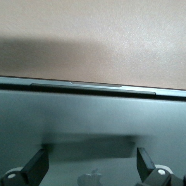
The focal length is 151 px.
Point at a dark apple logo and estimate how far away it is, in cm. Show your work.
Location: (91, 179)
Edge pixels: (78, 177), (100, 177)
Span in pixels = 100 - 78 = 22 px
True span ~ 2.6 cm
Distance from the camera = focal length * true span / span in pixels = 151 * 2.6 / 22 = 17.8 cm
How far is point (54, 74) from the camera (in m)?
0.158
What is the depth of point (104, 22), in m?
0.147
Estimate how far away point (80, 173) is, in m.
0.167
